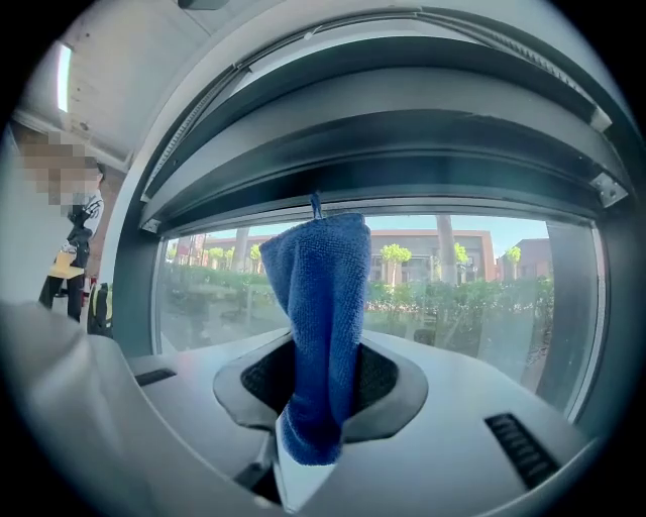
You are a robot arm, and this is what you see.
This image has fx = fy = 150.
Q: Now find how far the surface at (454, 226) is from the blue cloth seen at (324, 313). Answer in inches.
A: approx. 6.0 inches
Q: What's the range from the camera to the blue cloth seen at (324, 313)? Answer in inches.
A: approx. 2.9 inches
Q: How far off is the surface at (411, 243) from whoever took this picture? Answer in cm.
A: approx. 14.1 centimeters
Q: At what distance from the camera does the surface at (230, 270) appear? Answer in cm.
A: approx. 22.6 centimeters
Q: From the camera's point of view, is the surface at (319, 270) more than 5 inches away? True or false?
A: false
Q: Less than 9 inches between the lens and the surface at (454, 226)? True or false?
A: true
